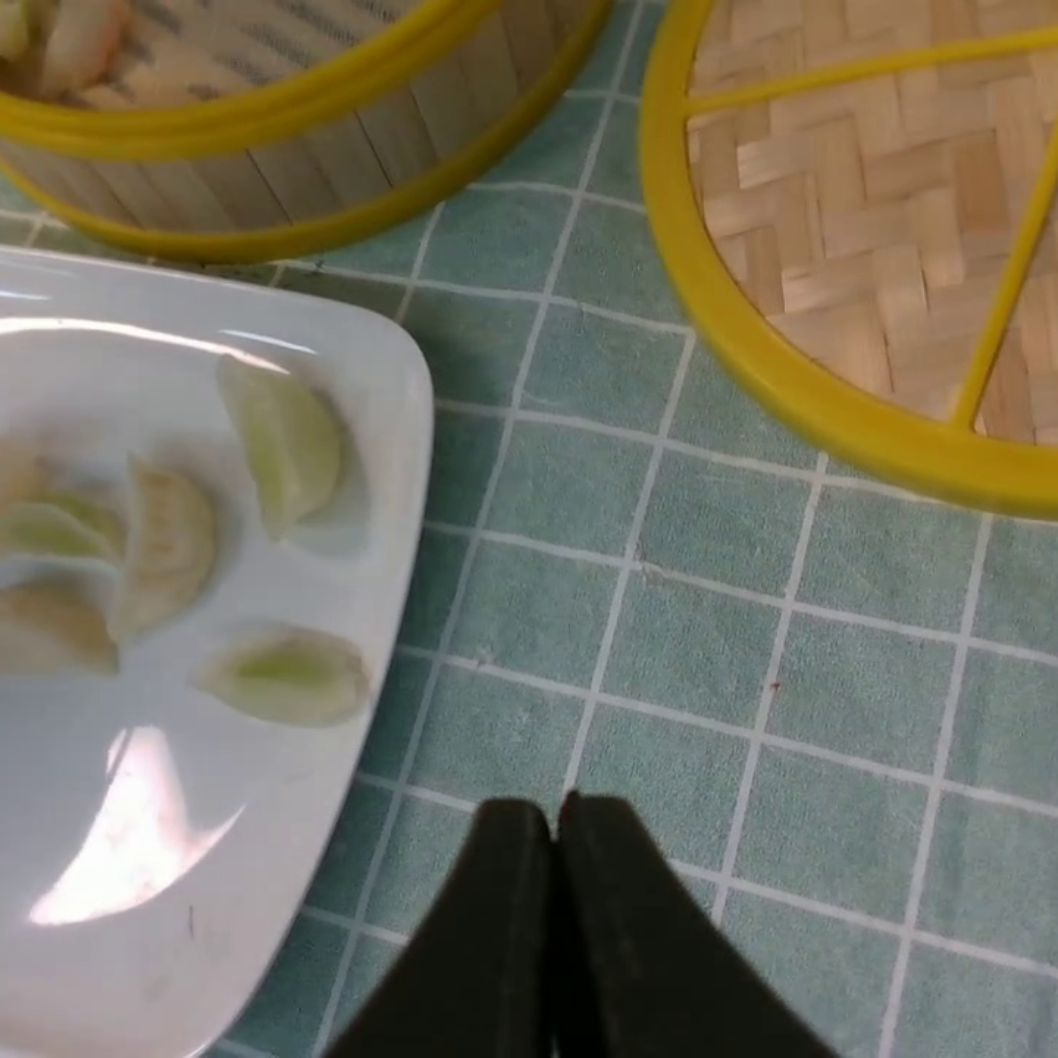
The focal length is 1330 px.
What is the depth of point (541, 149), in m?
0.44
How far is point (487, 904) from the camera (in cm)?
9.4
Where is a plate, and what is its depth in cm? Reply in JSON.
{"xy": [58, 916], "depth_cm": 38.7}
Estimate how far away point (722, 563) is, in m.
0.38
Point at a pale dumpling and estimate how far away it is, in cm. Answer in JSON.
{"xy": [25, 629], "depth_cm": 40.4}
